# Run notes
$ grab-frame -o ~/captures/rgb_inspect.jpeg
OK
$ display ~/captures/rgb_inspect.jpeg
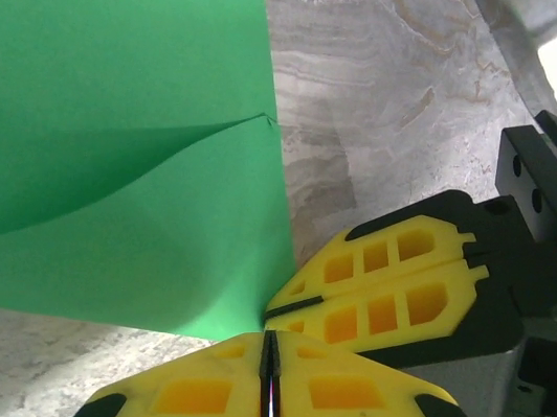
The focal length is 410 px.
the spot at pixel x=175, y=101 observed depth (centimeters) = 9
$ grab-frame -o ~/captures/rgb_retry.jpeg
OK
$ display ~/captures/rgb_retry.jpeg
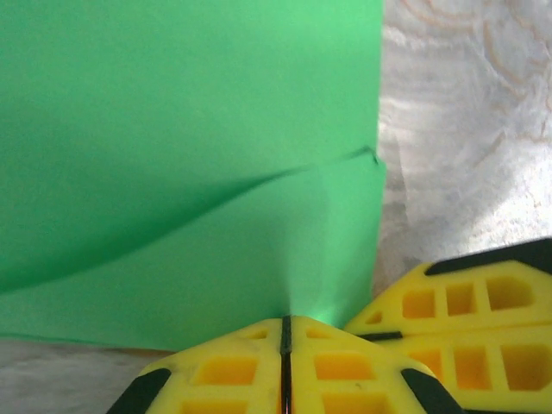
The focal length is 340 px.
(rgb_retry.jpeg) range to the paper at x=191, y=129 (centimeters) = 6
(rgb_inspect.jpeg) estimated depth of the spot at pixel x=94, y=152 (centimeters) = 8
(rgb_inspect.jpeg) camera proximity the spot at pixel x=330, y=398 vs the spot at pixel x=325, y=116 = spot at pixel x=330, y=398
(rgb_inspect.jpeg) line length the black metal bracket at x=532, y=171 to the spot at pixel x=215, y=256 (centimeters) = 9
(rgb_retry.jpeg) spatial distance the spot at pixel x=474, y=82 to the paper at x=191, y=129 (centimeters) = 10
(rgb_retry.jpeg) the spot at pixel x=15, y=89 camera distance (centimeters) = 4
